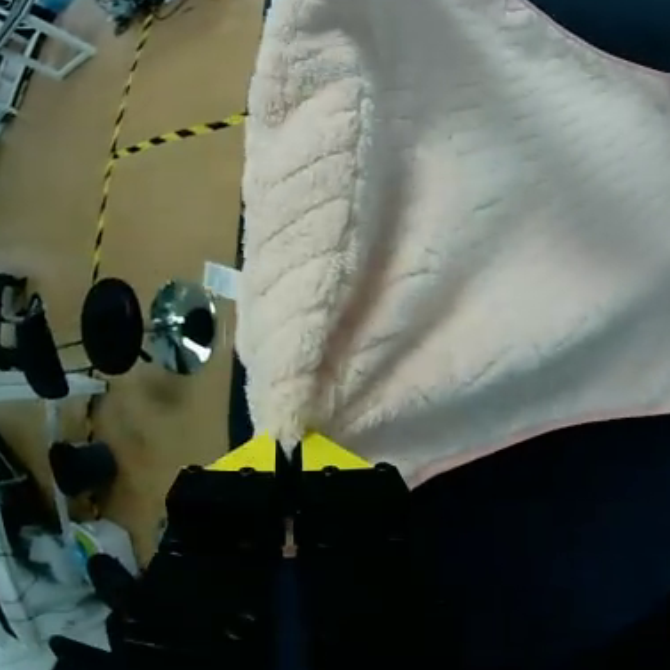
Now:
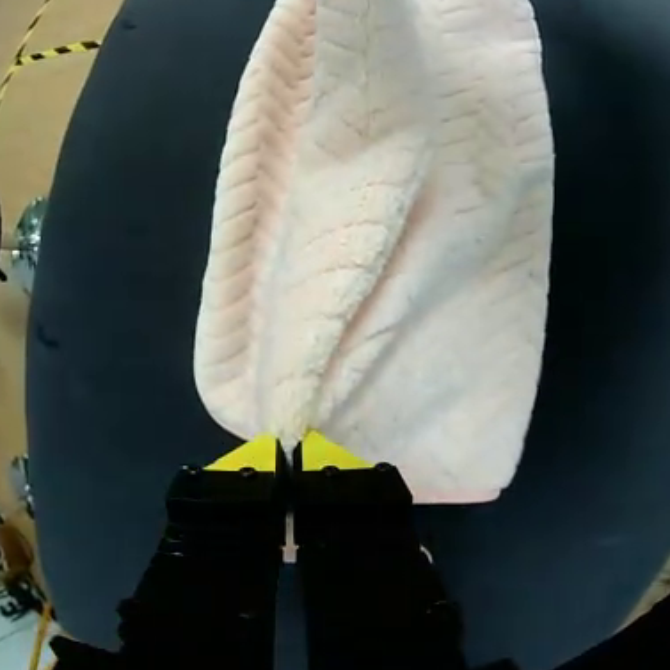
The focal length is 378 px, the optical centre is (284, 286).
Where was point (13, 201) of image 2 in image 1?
[146, 288]
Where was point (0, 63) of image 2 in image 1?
[96, 158]
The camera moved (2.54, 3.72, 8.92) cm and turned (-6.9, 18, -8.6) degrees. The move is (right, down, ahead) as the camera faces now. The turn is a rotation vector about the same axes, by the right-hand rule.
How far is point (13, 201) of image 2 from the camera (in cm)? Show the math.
Same point in image 1: (146, 288)
Lens distortion: too large to triangulate
Depth by eye ~ 113.5 cm
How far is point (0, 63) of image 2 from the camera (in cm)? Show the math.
Same point in image 1: (96, 158)
Lens distortion: too large to triangulate
Depth by eye ~ 119.1 cm
